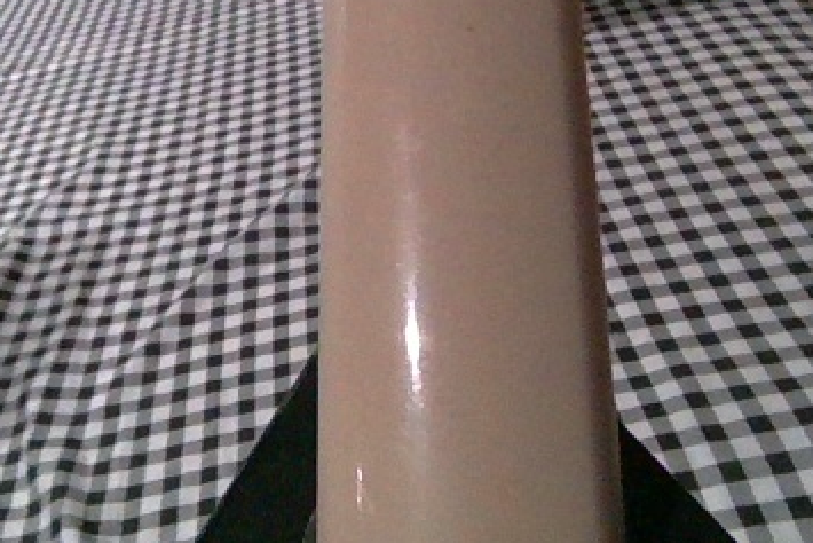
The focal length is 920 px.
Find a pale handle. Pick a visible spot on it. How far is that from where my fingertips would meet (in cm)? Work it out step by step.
Where the fingertips would meet: at (425, 369), depth ≈ 10.0 cm
Pale handle: at (468, 468), depth ≈ 6.9 cm
Forward = object depth - fingertip depth = 6.9 - 10.0 = -3.1 cm
Right of the fingertips ≈ 0.1 cm
Down from the fingertips ≈ 0.1 cm
Total distance = sqrt(forward^2 + right^2 + down^2) = sqrt((-3.1)^2 + 0.1^2 + 0.1^2) = 3.1 cm
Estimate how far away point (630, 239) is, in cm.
55.9
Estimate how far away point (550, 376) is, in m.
0.072
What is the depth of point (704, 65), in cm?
68.9
